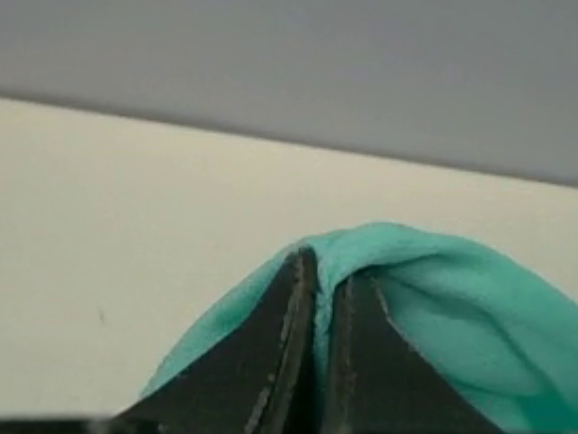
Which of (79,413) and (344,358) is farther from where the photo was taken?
(79,413)

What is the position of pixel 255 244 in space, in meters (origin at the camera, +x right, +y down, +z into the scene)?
(-0.023, 0.019, 0.608)

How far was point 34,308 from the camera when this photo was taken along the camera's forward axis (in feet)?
1.871

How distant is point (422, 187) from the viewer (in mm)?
647

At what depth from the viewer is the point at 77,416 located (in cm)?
52.8

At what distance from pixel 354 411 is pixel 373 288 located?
4.5cm

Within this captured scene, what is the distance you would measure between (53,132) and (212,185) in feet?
0.438

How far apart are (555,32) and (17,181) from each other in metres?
0.402

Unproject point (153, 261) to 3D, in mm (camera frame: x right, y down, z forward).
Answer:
(-93, 31, 596)

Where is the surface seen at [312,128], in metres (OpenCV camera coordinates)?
(0.020, -0.073, 0.678)

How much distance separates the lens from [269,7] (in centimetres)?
57.8

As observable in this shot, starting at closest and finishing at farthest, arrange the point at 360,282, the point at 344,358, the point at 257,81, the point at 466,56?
1. the point at 344,358
2. the point at 360,282
3. the point at 466,56
4. the point at 257,81

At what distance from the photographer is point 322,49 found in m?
0.602

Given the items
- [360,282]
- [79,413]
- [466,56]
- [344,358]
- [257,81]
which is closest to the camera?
[344,358]

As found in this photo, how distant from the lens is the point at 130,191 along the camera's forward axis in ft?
2.073

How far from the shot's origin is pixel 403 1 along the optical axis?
1.809 ft

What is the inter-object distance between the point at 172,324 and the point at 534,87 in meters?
0.308

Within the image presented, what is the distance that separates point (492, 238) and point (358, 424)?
565 mm

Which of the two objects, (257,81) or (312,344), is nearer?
(312,344)

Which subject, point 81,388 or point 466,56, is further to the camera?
point 466,56

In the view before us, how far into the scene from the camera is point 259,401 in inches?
3.29

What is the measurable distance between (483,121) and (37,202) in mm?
339

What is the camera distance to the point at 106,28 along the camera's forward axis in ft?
2.038
